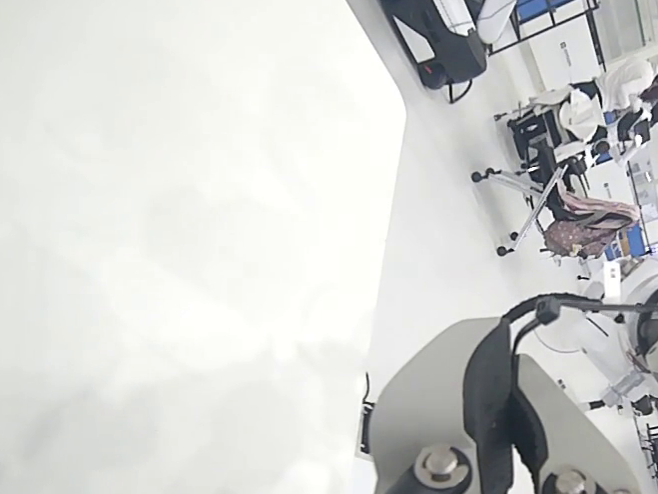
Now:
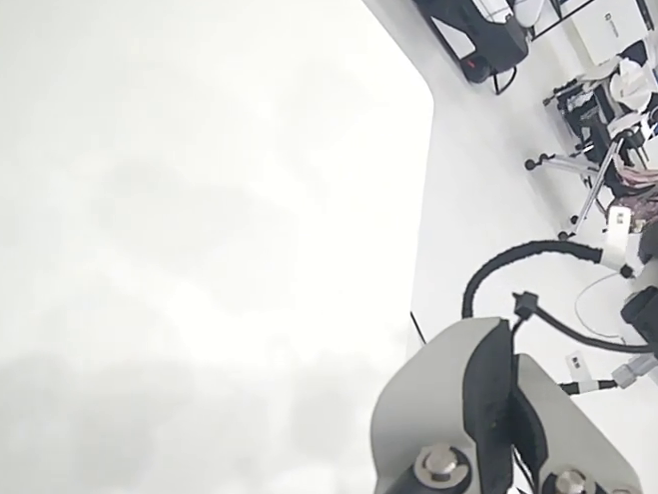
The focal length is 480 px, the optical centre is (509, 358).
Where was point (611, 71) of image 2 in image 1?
[562, 99]
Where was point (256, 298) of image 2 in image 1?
[233, 295]
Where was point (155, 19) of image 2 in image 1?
[155, 3]
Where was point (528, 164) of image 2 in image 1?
[474, 176]
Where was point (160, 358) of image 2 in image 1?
[141, 349]
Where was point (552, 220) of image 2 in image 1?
[492, 233]
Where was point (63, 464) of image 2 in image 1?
[45, 450]
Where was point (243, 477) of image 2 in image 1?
[213, 472]
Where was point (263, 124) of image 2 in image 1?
[249, 121]
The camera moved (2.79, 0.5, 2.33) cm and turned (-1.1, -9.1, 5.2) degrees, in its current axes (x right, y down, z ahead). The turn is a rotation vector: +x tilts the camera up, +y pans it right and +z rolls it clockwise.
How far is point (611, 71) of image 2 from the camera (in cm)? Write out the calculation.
Same point in image 1: (562, 99)
Lens distortion: small
Corrected for the turn = (562, 99) rotated by (1.1, 9.1, -5.2) degrees = (617, 72)
Disparity in x = 617 - 611 = 6 px, too small to triangulate
Depth by eye ≈ 326.7 cm
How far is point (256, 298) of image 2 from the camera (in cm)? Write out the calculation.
Same point in image 1: (233, 295)
Lens distortion: too large to triangulate
Depth by eye ≈ 27.4 cm
